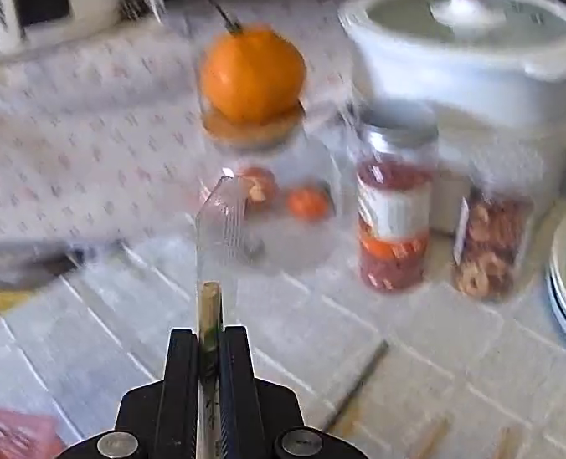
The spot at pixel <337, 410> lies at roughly 13.3 in from the camera.
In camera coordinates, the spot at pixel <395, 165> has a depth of 13.7 in.
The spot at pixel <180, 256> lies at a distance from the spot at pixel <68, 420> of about 7.4 in.
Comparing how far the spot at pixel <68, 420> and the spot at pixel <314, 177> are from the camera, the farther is the spot at pixel <314, 177>.
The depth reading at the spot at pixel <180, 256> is 18.6 in.
